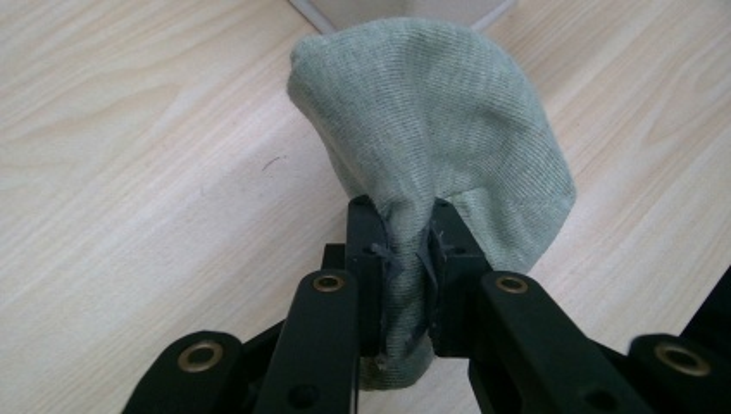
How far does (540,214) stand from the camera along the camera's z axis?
10.4 cm

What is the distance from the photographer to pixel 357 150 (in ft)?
0.296

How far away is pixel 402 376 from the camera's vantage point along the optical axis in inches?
3.70

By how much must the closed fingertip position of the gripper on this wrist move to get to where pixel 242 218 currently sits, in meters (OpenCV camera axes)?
(-0.063, -0.003, 0.050)

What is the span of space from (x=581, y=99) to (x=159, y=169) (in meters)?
0.212

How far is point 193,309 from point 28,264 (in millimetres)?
69

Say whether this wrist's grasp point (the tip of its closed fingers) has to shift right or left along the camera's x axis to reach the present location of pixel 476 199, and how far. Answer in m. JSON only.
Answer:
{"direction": "right", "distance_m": 0.023}

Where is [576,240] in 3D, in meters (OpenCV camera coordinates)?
(0.099, 0.016, 0.175)

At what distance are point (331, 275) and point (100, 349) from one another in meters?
0.125

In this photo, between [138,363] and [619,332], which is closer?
[138,363]

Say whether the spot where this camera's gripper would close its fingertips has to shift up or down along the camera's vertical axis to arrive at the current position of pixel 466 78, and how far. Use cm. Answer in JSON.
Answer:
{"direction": "up", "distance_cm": 3.9}

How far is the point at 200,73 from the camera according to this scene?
18.0cm

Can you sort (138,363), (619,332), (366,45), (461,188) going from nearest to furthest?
(366,45), (461,188), (138,363), (619,332)

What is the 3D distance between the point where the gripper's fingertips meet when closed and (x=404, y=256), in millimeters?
22

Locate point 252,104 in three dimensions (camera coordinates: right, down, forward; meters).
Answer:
(-0.054, -0.049, 0.178)

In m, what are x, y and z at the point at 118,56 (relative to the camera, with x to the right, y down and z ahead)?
(-0.119, -0.073, 0.178)

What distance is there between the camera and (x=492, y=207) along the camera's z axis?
110 millimetres

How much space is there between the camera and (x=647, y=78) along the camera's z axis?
0.205 metres

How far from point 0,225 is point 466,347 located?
0.188 meters

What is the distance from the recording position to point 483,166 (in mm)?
104

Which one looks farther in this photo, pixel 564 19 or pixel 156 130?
pixel 564 19

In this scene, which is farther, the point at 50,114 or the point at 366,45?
the point at 50,114

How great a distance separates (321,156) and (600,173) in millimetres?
139

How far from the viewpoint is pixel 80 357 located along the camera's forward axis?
0.470ft

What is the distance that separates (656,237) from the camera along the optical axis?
7.08 inches

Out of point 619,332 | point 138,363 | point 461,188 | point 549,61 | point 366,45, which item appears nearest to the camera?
point 366,45

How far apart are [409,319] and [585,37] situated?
202mm
